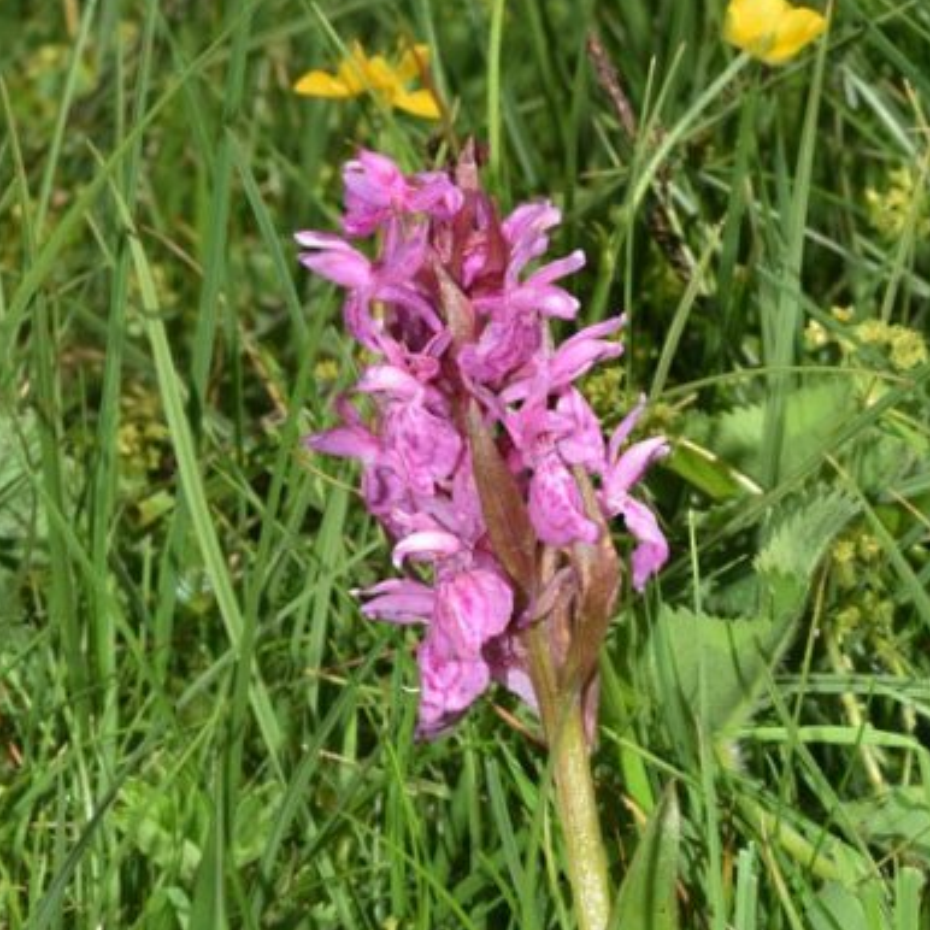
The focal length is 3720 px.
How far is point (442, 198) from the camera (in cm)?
39.1
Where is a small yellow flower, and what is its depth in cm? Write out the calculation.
Location: (377, 80)
Opposite edges: (297, 80), (432, 92)
Size in pixels = sqrt((432 - 297)^2 + (92 - 80)^2) = 136 px
True size ≈ 2.0 cm
Distance = focal length * true size / size in pixels = 3720 * 2.0 / 136 = 54.7 cm
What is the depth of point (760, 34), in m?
0.52
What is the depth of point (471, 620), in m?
0.40
